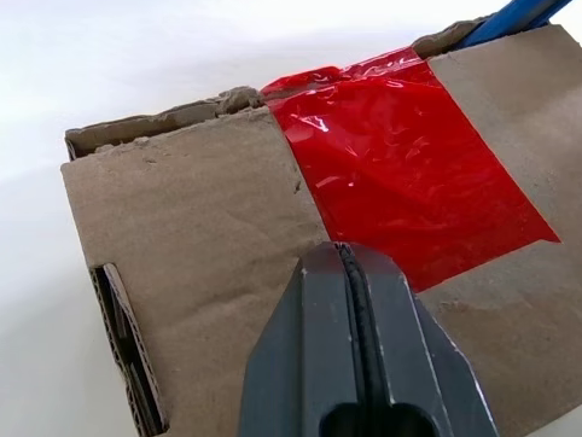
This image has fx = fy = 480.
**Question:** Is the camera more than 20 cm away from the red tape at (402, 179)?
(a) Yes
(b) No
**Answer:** (b) No

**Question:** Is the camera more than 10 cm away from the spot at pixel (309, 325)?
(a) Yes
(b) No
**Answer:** (b) No

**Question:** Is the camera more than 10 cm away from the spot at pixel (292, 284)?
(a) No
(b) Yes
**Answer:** (a) No

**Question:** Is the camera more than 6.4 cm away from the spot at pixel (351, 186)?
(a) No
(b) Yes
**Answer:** (b) Yes

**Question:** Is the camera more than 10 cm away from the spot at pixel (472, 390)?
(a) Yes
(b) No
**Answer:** (b) No

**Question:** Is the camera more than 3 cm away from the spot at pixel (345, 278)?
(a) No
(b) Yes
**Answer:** (b) Yes

